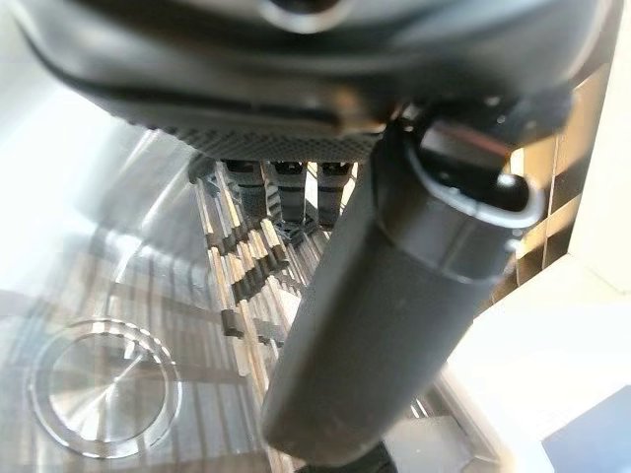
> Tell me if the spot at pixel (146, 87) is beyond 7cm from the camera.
No
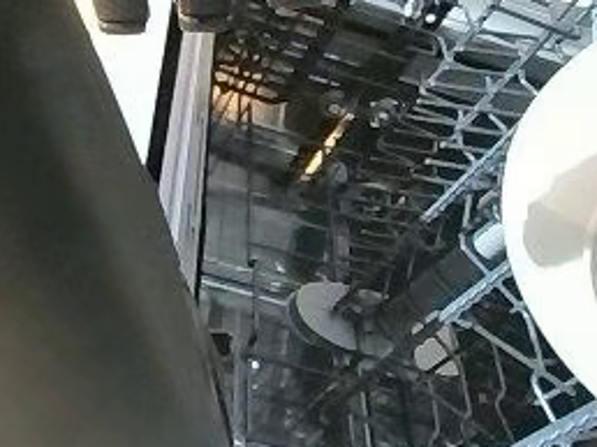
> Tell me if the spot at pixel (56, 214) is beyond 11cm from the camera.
No
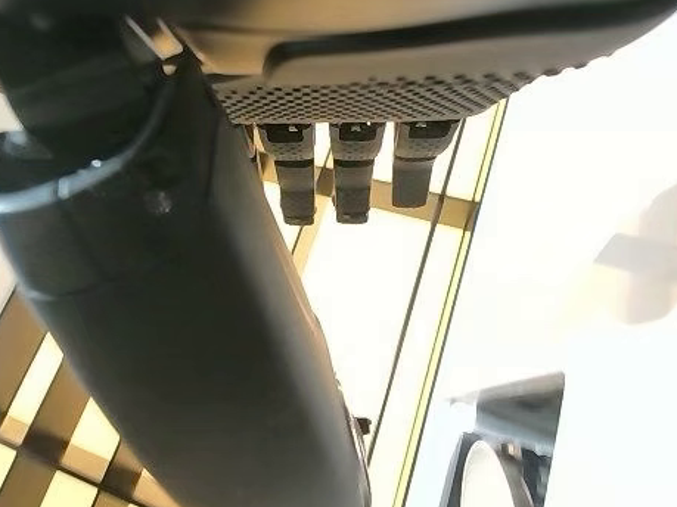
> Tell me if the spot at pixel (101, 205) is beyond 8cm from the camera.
No
